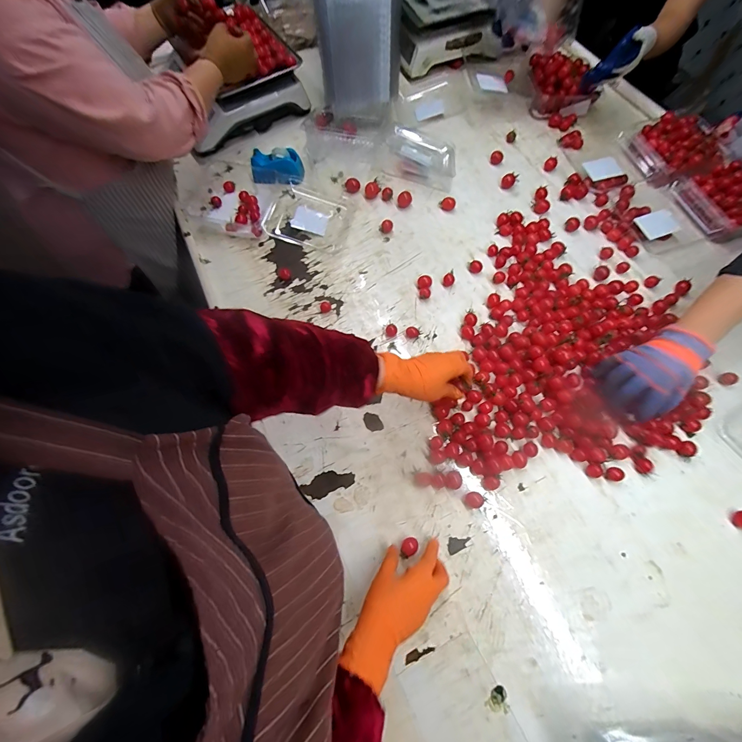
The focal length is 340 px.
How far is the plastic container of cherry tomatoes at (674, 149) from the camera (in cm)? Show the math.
Edges: (638, 171), (711, 127)
Real size ≈ 19.0 cm
Size in the image = √((711 − 638)² + (171 − 127)²) = 85 px
Depth = focal length × real size / size in the image = 340 × 19.0 / 85 = 76.0 cm
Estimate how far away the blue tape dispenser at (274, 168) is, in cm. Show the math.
Edges: (250, 166), (303, 166)
Real size ≈ 12.2 cm
Size in the image = 303 − 250 = 53 px
Depth = focal length × real size / size in the image = 340 × 12.2 / 53 = 78.3 cm
